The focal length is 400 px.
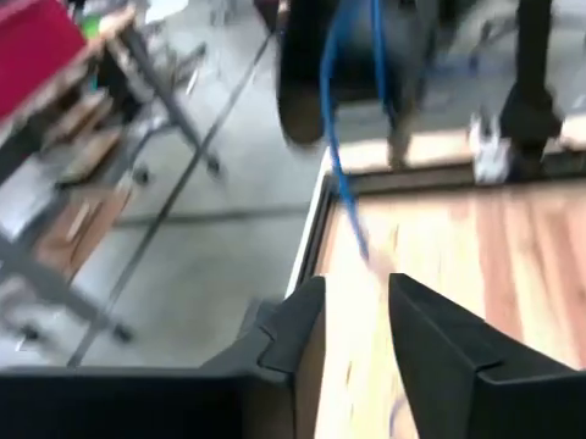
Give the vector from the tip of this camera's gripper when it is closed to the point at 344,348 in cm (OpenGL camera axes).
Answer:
(5.9, -17.0, -46.8)

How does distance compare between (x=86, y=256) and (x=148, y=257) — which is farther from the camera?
(x=148, y=257)

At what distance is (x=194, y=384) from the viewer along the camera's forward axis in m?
0.035

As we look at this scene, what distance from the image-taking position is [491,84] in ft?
6.879

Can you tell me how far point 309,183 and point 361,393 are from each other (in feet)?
5.230

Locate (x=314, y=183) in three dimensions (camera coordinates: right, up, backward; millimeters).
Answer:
(114, 185, -2045)

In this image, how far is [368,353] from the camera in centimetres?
55.7

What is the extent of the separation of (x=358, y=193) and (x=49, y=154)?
1.919 metres

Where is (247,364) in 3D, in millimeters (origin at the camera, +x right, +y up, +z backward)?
(-7, -22, -61)

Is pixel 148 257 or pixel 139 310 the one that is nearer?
pixel 139 310

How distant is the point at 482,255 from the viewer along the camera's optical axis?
595 millimetres

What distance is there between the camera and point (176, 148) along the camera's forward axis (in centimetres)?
283.6

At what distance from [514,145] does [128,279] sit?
1.888 m

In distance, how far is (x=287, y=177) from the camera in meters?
2.158

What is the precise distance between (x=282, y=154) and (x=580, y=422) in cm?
233.2

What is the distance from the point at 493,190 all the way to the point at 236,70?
123.59 inches

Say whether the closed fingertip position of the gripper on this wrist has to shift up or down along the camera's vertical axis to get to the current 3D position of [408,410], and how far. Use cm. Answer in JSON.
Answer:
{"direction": "down", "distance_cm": 22.2}

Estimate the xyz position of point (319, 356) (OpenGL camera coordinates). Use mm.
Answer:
(6, -28, -81)

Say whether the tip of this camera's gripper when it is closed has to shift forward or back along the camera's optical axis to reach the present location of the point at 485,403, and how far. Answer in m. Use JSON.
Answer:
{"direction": "back", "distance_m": 0.052}

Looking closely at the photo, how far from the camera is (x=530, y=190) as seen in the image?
2.114 ft

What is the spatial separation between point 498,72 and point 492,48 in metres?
0.309

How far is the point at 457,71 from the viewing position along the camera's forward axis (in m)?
2.304

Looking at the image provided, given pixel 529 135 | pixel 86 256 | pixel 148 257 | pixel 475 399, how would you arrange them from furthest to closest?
pixel 148 257 > pixel 86 256 > pixel 529 135 > pixel 475 399

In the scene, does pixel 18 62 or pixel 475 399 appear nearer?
pixel 475 399

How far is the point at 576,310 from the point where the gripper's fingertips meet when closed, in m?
0.530

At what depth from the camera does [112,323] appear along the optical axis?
5.597ft

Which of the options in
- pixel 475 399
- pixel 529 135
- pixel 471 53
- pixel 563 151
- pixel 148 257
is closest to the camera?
pixel 475 399
